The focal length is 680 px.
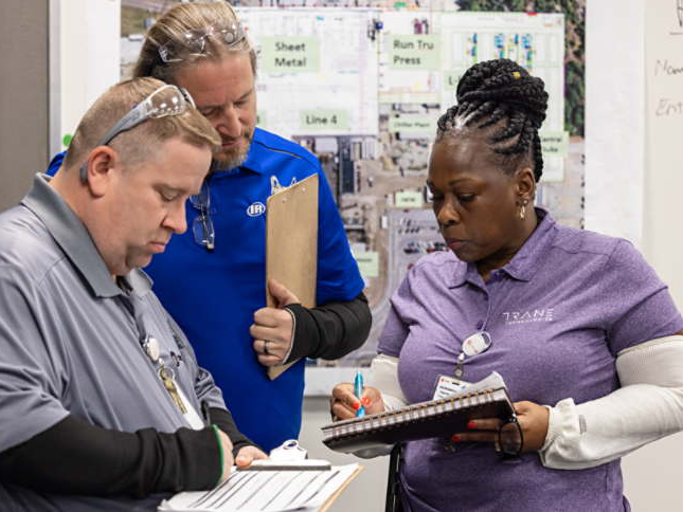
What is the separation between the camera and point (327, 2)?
7.84 feet

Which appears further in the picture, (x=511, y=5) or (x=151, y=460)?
(x=511, y=5)

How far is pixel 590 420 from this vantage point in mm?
1232

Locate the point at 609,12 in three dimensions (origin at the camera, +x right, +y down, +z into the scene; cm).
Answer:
(93, -85, 240)

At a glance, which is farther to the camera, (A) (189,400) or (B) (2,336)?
(A) (189,400)

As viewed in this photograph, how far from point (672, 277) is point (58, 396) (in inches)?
86.6

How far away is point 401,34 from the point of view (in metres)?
2.41

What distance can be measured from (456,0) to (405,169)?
2.03 ft

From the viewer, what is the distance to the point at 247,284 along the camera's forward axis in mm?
1535

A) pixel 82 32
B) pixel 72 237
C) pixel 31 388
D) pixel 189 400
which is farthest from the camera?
pixel 82 32

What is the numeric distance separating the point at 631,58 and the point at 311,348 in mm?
1647

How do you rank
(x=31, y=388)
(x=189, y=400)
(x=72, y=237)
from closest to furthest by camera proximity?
1. (x=31, y=388)
2. (x=72, y=237)
3. (x=189, y=400)

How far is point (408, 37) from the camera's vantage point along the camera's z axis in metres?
2.41

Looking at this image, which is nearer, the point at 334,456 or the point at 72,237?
the point at 72,237

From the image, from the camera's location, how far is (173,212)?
3.56ft

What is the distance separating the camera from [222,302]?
4.98ft

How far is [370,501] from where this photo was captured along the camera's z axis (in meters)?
2.46

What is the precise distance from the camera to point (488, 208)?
137cm

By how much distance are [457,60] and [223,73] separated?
1.24 metres

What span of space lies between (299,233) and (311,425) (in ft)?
3.47

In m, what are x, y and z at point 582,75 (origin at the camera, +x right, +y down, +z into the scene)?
(0.85, -0.64, 2.42)

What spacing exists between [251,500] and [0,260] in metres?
0.48

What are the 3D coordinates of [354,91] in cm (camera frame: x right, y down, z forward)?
(4, -58, 242)
